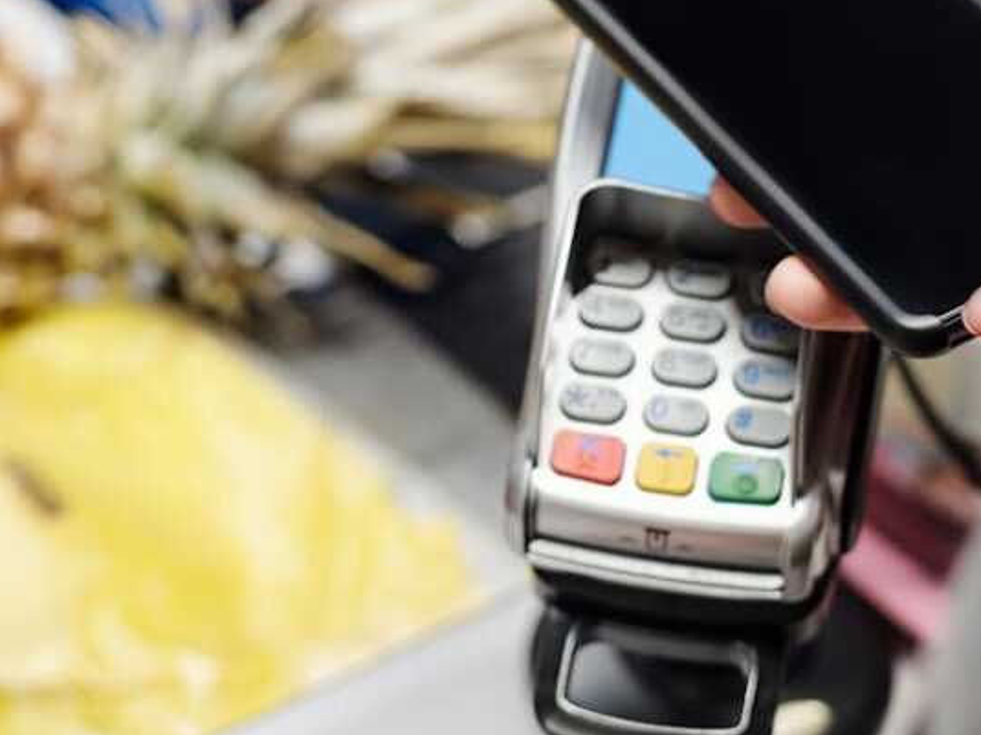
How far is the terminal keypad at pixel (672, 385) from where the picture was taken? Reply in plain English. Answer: Estimated at 843 millimetres.
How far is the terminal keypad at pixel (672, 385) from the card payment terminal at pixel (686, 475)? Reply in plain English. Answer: Roughly 24 millimetres.
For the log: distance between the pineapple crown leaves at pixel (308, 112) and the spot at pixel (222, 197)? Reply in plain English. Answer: They're about 42 millimetres apart.
